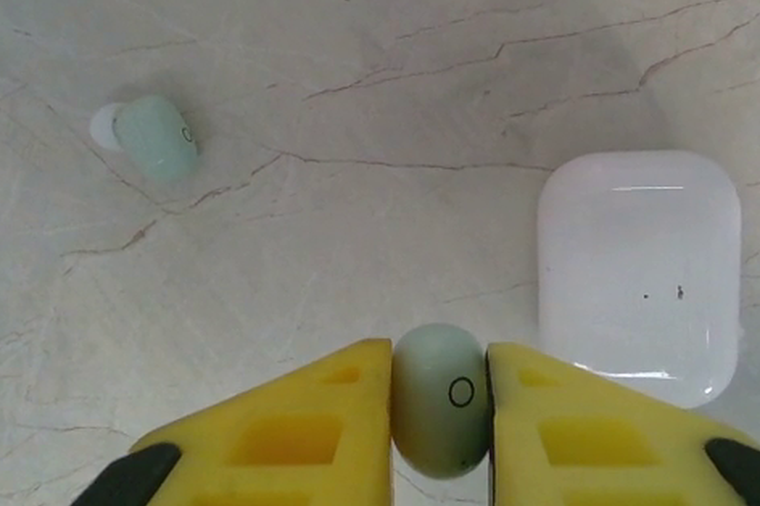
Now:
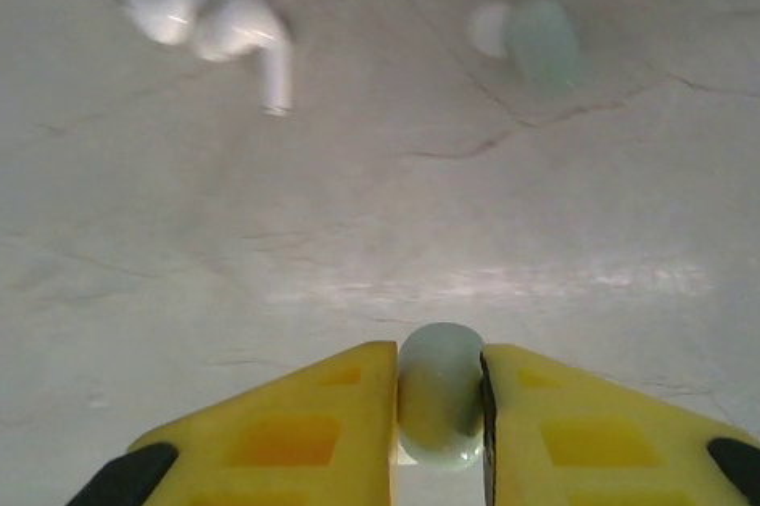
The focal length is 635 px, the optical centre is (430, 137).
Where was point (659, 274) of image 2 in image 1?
[315, 343]
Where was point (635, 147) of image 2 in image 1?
[268, 222]
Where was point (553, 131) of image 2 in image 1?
[193, 215]
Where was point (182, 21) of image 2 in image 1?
out of view
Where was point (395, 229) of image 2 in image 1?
[68, 330]
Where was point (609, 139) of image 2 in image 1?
[243, 217]
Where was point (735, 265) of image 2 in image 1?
[379, 324]
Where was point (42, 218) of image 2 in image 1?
out of view
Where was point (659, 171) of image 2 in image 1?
[293, 242]
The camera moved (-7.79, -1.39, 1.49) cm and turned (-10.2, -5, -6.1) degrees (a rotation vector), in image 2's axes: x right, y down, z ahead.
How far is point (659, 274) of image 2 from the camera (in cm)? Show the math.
In image 1: (315, 343)
Lens distortion: small
Without the rotation = (315, 343) rotated by (10.2, 5, 6.1) degrees = (361, 212)
Disparity in x = 361 - 659 = -298 px
Pixels from centre = 361 - 430 = -69 px
Depth = (focal length * move right - pixels from centre * move ahead) / disparity = (635 * (-7.79) - (-69) * 1.49) / (-298) = (-4946.65 - (-102.81)) / (-298) = -4843.84 / (-298) = 16.3 cm
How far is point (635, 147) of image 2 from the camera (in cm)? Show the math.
In image 1: (268, 222)
Lens distortion: small
Without the rotation = (268, 222) rotated by (10.2, 5, 6.1) degrees = (325, 94)
Disparity in x = 325 - 635 = -310 px
Pixels from centre = 325 - 430 = -105 px
Depth = (focal length * move right - pixels from centre * move ahead) / disparity = (635 * (-7.79) - (-105) * 1.49) / (-310) = (-4946.65 - (-156.45)) / (-310) = -4790.2 / (-310) = 15.5 cm
